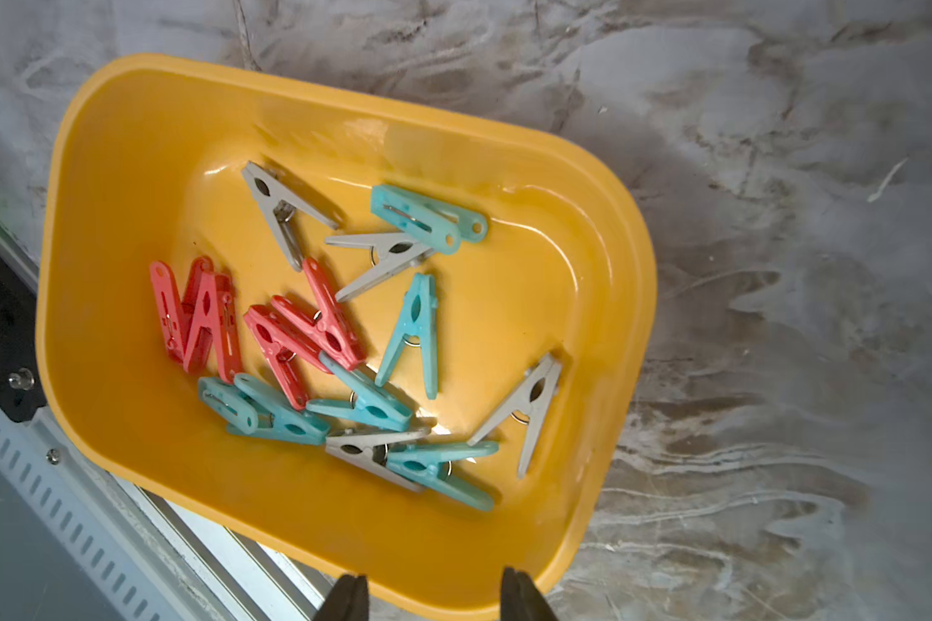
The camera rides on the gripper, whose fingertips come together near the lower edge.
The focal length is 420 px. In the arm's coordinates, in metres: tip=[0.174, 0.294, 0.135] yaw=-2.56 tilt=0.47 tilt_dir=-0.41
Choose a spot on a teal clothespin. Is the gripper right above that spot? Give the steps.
Teal clothespin: pixel (416, 318)
Spot straight below the gripper: (501, 449)
Gap right in the picture ≈ -0.042 m
Gap up in the picture ≈ 0.059 m
Picture right, in the arm's axes = (cos(yaw), sin(yaw)) = (cos(-2.56), sin(-2.56)) = (-0.836, -0.549)
Picture up, in the arm's axes = (-sin(yaw), cos(yaw)) = (0.549, -0.836)
Move = gap right × picture right + gap up × picture up = -0.042 × (-0.836, -0.549) + 0.059 × (0.549, -0.836) = (0.068, -0.026) m
Target = tip + move = (0.174, 0.294) + (0.068, -0.026) = (0.242, 0.268) m
Length of the move = √(0.068² + (-0.026)²) = 0.073 m
Lined up (within 0.02 m)? 0.073 ≥ 0.02, so no
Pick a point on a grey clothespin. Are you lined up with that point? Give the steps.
Grey clothespin: pixel (275, 196)
Spot straight below the gripper: (501, 449)
Gap right in the picture ≈ -0.115 m
Gap up in the picture ≈ 0.115 m
Picture right, in the arm's axes = (cos(yaw), sin(yaw)) = (cos(-2.56), sin(-2.56)) = (-0.836, -0.549)
Picture up, in the arm's axes = (-sin(yaw), cos(yaw)) = (0.549, -0.836)
Move = gap right × picture right + gap up × picture up = -0.115 × (-0.836, -0.549) + 0.115 × (0.549, -0.836) = (0.159, -0.033) m
Target = tip + move = (0.174, 0.294) + (0.159, -0.033) = (0.333, 0.261) m
Length of the move = √(0.159² + (-0.033)²) = 0.162 m
Lined up (within 0.02 m)? 0.162 ≥ 0.02, so no
